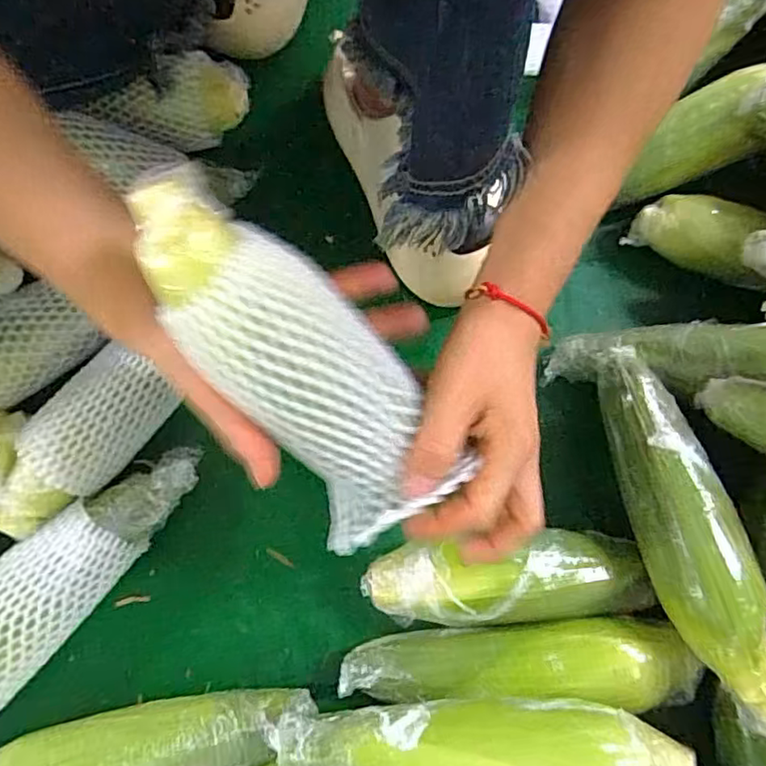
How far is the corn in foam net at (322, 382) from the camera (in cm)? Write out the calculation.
Opposite edges: (152, 170), (412, 516)
True span ≈ 20.4 cm
Apparent span = √((412 − 152)² + (516 − 170)²) = 433 px
Focal length ≈ 620 px
Distance = focal length × true span / apparent span = 620 × 20.4 / 433 = 29.2 cm
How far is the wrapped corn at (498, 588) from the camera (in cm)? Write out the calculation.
Opposite edges: (363, 594), (642, 566)
True span ≈ 19.3 cm
Apparent span = √((642 − 363)² + (594 − 566)²) = 280 px
Distance = focal length × true span / apparent span = 620 × 19.3 / 280 = 42.7 cm
